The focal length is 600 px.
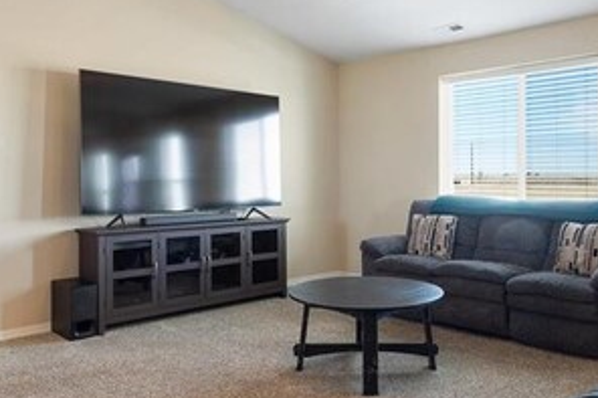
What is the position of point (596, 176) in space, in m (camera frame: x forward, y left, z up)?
(4.61, -2.39, 0.18)

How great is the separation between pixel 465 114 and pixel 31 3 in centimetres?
372

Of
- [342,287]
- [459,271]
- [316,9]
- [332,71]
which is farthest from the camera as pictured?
[332,71]

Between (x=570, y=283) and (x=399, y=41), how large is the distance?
291cm

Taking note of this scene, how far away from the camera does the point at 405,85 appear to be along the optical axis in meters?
5.89

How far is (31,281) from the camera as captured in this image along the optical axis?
451cm

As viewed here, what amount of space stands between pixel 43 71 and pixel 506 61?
3735 millimetres

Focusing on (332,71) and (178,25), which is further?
(332,71)

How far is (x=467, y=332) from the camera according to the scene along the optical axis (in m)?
4.28

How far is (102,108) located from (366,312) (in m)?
2.61

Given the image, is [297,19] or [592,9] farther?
[297,19]

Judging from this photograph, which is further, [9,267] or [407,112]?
[407,112]

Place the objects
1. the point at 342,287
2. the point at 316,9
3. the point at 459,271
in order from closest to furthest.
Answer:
the point at 342,287
the point at 459,271
the point at 316,9

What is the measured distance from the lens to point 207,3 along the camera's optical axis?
17.6 ft

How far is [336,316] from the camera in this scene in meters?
4.81

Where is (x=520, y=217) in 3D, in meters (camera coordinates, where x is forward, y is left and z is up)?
(4.70, -1.80, -0.14)

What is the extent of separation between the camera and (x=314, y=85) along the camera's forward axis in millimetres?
6301

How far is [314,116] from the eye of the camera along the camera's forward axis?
6.32m

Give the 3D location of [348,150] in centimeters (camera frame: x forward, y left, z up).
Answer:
(648, -56, 53)

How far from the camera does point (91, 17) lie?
4.72 metres

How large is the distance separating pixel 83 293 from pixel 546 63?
13.3ft

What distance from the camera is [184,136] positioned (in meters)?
5.00

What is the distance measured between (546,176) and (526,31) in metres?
1.25
